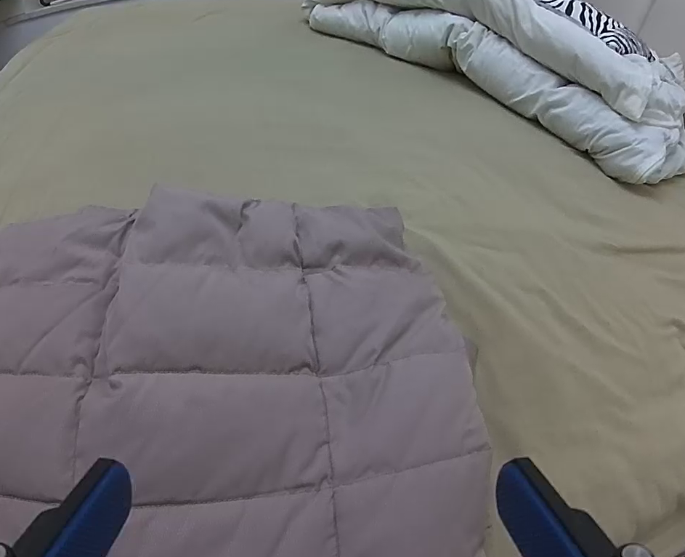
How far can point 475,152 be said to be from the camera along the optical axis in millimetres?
612

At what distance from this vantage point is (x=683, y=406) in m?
0.337

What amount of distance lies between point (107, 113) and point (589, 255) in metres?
0.669

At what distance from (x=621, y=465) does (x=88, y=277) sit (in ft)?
1.430

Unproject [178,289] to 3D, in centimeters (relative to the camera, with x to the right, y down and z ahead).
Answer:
(-10.7, 0.6, 27.8)

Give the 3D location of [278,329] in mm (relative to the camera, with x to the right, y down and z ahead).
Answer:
(-39, 31, 272)

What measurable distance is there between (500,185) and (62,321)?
1.619 ft

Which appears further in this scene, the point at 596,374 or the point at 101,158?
the point at 101,158

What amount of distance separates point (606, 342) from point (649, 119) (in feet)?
1.893

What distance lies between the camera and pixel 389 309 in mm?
292

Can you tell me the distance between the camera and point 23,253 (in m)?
0.301

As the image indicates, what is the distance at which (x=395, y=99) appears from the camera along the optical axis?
2.342 feet

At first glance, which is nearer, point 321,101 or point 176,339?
point 176,339

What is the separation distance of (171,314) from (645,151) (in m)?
0.780

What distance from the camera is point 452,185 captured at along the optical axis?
50.6 cm

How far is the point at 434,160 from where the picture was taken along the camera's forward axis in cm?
54.5

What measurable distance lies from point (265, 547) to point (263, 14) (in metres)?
1.261

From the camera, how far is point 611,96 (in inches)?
25.59

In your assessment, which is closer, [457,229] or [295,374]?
[295,374]

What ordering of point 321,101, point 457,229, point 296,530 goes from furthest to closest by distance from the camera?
point 321,101
point 457,229
point 296,530

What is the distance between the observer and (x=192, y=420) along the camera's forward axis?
0.231m

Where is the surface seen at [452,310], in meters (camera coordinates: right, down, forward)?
(0.092, 0.025, 0.362)

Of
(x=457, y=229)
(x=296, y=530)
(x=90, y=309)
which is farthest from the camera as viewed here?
(x=457, y=229)
